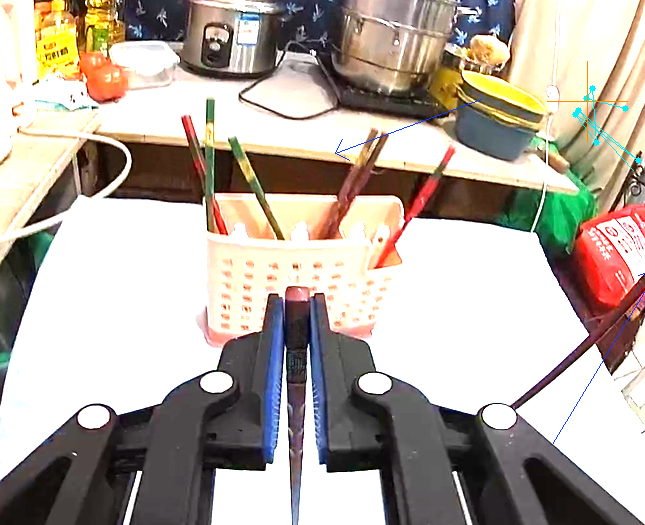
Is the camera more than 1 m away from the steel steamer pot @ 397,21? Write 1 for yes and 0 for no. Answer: 0
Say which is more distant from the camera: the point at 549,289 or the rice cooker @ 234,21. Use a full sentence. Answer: Of the point at 549,289 and the rice cooker @ 234,21, the more remote from the camera is the rice cooker @ 234,21.
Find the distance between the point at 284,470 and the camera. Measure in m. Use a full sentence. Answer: The distance between the lens and the point at 284,470 is 0.314 m.
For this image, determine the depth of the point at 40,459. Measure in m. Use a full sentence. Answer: The point at 40,459 appears at a camera distance of 0.054 m.
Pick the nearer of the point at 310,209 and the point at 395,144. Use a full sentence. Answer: Measured from the camera, the closer of the point at 310,209 and the point at 395,144 is the point at 310,209.
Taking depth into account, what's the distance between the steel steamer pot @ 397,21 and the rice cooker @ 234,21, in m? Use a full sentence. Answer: A straight line from the steel steamer pot @ 397,21 to the rice cooker @ 234,21 would be 0.362 m long.
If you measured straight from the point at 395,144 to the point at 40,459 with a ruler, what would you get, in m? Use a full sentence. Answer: The distance of the point at 395,144 from the point at 40,459 is about 0.785 m.
